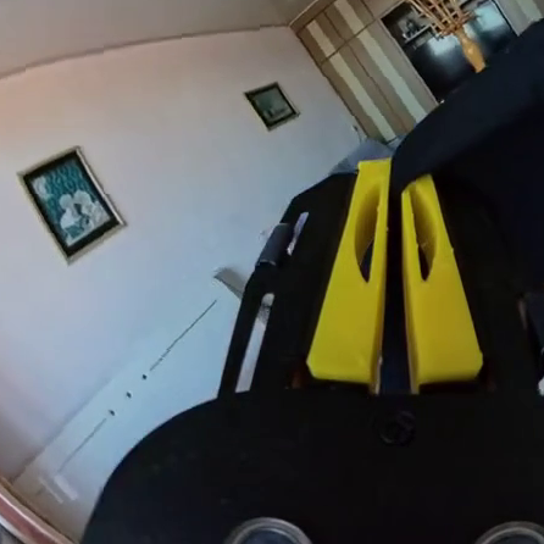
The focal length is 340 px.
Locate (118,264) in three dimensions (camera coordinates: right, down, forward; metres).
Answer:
(-1.100, -0.003, 2.441)

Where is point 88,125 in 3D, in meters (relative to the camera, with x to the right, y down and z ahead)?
(-1.529, -1.013, 2.444)

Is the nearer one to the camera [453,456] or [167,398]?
[453,456]

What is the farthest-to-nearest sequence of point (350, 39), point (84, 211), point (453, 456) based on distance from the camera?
point (350, 39), point (84, 211), point (453, 456)

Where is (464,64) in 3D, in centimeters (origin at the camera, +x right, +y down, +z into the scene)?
(223.3, -244.0, 309.4)

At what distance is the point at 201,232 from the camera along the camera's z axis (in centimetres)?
285.1

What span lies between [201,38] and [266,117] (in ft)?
3.86

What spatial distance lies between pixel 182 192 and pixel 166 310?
3.132 feet

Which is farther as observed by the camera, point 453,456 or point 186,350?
point 186,350

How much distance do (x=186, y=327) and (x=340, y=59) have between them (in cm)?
389.3

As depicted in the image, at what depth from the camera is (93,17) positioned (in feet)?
6.71

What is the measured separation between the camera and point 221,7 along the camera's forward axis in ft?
9.35

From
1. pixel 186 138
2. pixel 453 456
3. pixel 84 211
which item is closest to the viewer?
pixel 453 456

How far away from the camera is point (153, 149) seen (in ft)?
8.98

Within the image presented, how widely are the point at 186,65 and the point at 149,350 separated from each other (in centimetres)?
260.7

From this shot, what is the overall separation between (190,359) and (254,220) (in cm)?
132.3

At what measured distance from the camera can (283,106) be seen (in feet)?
12.09

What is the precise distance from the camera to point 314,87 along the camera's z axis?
4.08 meters

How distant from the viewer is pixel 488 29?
2842mm

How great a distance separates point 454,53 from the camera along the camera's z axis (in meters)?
3.15

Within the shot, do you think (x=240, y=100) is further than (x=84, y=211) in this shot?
Yes

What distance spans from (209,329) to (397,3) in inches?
164.06

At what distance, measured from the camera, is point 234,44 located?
11.384 ft
